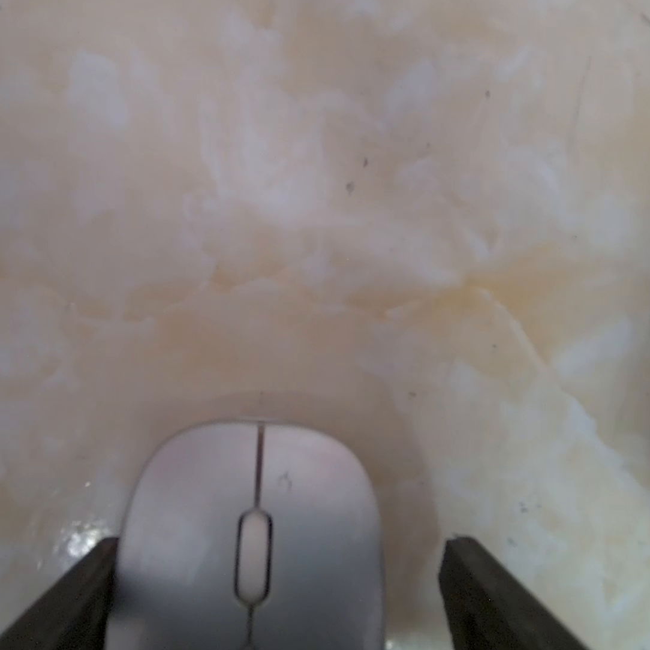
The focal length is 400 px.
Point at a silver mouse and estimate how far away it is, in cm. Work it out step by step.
Pixel: (248, 565)
Endpoints: (116, 560), (381, 560)
Size in the image = 381 - 116 = 265 px
Physical size ≈ 5.4 cm
Distance from the camera = focal length × physical size / size in the image = 400 × 5.4 / 265 = 8.2 cm
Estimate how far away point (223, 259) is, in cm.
10.3
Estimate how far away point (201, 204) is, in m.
0.103
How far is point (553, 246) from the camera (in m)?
0.108
